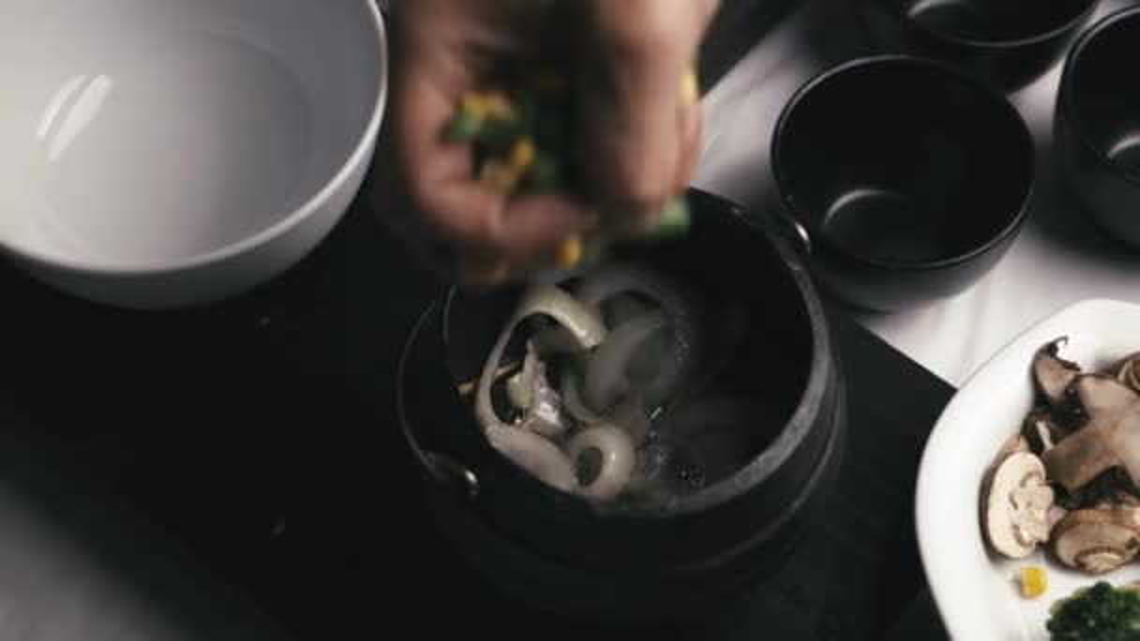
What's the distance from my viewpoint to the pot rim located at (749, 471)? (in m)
0.718 meters
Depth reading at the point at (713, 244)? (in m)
0.810 meters
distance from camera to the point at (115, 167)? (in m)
0.911 meters
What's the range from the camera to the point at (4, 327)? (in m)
0.900 meters
